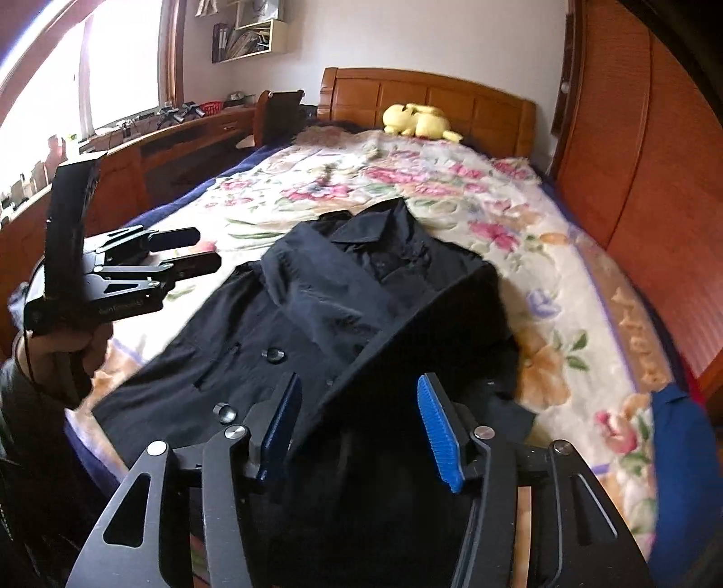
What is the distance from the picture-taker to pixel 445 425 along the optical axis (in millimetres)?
80

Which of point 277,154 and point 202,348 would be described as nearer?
point 202,348

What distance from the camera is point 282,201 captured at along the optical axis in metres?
0.68

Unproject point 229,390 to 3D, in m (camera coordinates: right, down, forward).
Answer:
(-0.144, 0.092, 0.278)

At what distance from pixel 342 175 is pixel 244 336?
0.72m

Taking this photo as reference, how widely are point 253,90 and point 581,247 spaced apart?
2263mm

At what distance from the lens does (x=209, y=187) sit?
78.8 centimetres

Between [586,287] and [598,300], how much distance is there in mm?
41

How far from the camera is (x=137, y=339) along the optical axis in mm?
324

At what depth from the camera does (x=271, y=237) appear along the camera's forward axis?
1.784 ft

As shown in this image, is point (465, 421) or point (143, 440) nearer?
point (465, 421)

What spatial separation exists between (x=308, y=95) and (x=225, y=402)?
6.697 feet

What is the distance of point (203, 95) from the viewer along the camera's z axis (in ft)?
4.31

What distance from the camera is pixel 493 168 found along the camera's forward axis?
1112 mm

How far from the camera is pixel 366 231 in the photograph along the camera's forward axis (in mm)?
522

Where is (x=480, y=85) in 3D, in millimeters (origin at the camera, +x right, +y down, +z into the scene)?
(738, -1355, 1178)

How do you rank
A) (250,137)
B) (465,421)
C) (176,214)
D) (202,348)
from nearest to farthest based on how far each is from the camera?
1. (465,421)
2. (202,348)
3. (176,214)
4. (250,137)

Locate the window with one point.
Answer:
[113, 68]
